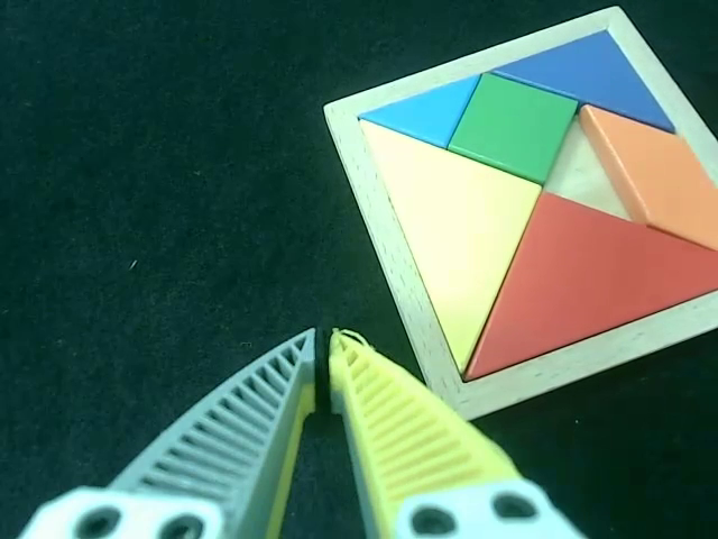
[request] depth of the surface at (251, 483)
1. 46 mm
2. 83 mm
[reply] 2
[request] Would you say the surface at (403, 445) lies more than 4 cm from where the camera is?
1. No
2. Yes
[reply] 2
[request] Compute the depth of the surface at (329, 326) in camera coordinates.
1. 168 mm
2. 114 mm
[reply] 1
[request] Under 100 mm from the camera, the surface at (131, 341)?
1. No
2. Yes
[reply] 1
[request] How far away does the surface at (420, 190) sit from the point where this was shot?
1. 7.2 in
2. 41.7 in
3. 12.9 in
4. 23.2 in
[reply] 1
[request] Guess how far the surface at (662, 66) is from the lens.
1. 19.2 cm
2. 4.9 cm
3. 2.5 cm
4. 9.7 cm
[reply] 1
